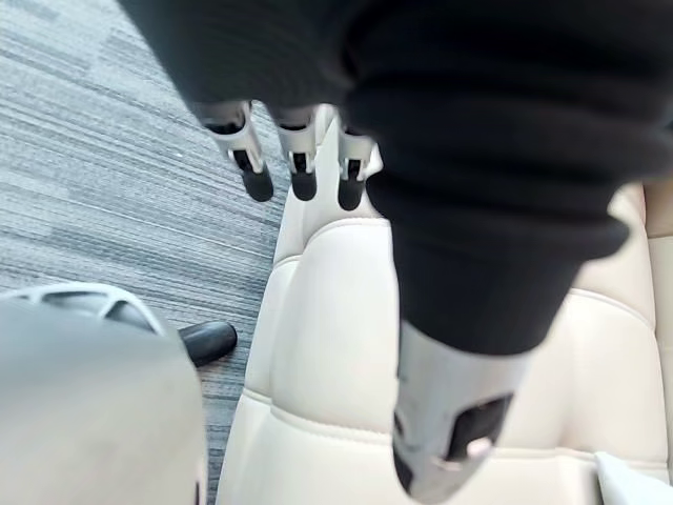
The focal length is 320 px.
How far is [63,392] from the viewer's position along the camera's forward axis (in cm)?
13.0

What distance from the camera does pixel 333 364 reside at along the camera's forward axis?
10.31 inches

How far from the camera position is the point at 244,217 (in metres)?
0.61

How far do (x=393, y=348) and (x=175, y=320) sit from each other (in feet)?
1.38

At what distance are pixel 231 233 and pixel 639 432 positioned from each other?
0.67 m

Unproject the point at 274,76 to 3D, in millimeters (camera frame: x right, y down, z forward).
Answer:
(-13, -36, 61)

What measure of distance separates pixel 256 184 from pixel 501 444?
11.64 inches

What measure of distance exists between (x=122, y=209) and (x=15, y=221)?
0.14 metres

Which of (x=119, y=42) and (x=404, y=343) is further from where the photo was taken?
(x=119, y=42)

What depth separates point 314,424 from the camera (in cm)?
25.1

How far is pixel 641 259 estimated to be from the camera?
0.47 m

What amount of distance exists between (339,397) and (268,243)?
1.389 ft

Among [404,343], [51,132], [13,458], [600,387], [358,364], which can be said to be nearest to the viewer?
[404,343]

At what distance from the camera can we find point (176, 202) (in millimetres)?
567

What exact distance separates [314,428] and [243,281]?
15.26 inches

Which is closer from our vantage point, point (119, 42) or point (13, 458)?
point (13, 458)

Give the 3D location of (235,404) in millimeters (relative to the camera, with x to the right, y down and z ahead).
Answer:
(-186, 242, 543)

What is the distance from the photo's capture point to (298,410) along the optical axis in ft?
0.86

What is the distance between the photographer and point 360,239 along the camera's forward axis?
0.29 m

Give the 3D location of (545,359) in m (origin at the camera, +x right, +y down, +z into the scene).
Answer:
(0.206, 0.099, 0.324)

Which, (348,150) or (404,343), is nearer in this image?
(404,343)

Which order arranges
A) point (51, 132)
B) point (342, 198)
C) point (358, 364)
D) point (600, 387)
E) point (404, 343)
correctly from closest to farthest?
point (404, 343)
point (342, 198)
point (358, 364)
point (600, 387)
point (51, 132)

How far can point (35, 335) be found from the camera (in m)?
0.14
